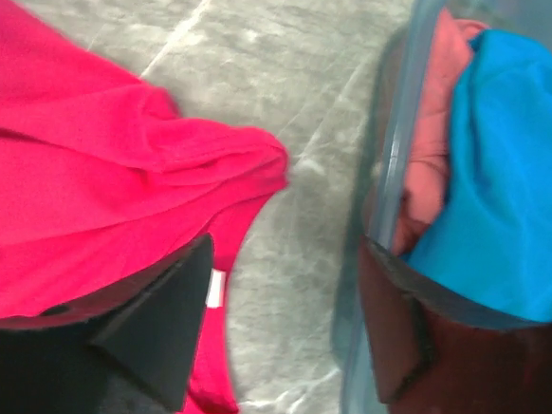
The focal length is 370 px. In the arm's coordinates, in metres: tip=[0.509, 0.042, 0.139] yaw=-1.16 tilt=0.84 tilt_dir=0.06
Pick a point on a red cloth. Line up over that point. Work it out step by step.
Red cloth: at (102, 180)
Spot straight below the gripper: (230, 210)
Gap right in the image ≈ -0.078 m
Gap up in the image ≈ 0.022 m
Image right, in the arm's axes = (cos(yaw), sin(yaw)) = (cos(-1.16), sin(-1.16)) = (0.399, -0.917)
Image up, in the arm's axes = (-sin(yaw), cos(yaw)) = (0.917, 0.399)
Move = gap right · image right + gap up · image up = -0.078 · (0.399, -0.917) + 0.022 · (0.917, 0.399) = (-0.011, 0.080) m
Goal = tip + move = (0.509, 0.042) + (-0.011, 0.080) = (0.498, 0.122) m
Length of the move = √((-0.011)² + 0.080²) = 0.081 m
Lined up already (within 0.02 m)? 0.081 ≥ 0.02, so no
